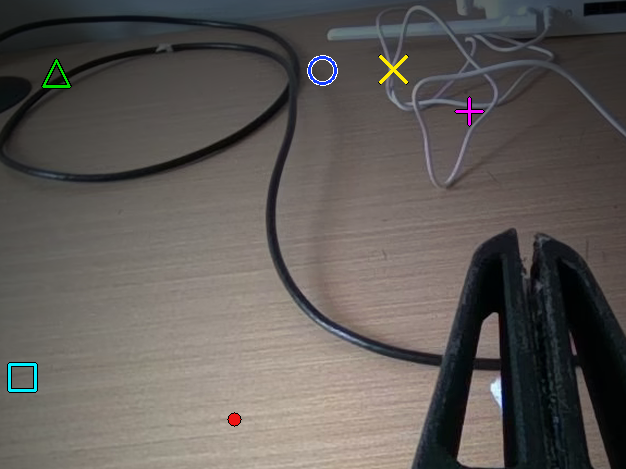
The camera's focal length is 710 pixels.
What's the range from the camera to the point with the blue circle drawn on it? 60.2 centimetres.
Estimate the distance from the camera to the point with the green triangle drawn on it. 71.0 centimetres.
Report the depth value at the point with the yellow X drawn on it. 57.4 centimetres.
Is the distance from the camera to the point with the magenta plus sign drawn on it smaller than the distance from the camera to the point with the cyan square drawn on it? Nope.
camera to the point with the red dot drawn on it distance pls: 33.4 centimetres.
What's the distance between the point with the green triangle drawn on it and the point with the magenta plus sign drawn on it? 39.9 centimetres.
